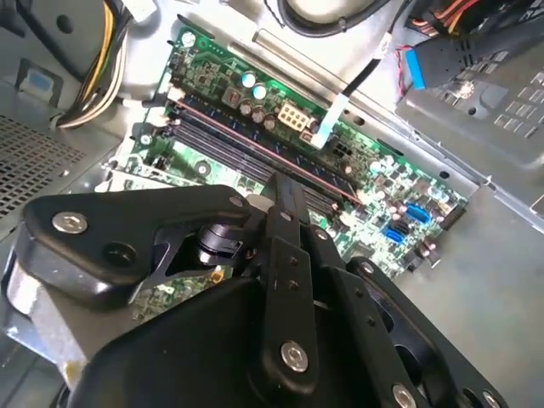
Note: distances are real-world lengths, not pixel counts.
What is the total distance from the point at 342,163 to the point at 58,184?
176mm

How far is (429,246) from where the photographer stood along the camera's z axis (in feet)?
0.886

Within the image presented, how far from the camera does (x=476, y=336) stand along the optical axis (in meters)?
0.215

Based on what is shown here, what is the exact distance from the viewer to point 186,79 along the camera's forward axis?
213 millimetres

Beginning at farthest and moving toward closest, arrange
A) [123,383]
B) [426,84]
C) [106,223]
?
[426,84] > [106,223] > [123,383]

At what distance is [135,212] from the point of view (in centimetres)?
8.2

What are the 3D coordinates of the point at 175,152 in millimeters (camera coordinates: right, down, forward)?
(-68, -36, 237)

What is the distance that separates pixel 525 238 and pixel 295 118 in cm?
16.7

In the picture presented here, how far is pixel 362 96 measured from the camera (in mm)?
235

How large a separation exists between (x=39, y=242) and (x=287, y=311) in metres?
0.051

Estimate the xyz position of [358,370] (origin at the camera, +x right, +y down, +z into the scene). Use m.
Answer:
(0.018, 0.034, 0.069)

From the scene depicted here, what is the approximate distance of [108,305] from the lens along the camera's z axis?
0.216ft

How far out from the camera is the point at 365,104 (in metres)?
0.238

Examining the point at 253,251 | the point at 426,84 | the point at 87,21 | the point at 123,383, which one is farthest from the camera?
the point at 87,21

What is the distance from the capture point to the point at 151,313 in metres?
0.308

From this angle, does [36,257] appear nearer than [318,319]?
Yes

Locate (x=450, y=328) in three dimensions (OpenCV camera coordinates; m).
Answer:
(0.125, 0.088, 0.233)

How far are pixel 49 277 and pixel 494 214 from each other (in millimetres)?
270

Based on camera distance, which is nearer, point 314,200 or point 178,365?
point 178,365

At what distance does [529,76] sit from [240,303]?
0.487ft

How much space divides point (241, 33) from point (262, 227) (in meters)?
0.148

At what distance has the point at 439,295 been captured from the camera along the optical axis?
0.253m

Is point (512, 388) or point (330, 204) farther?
point (330, 204)
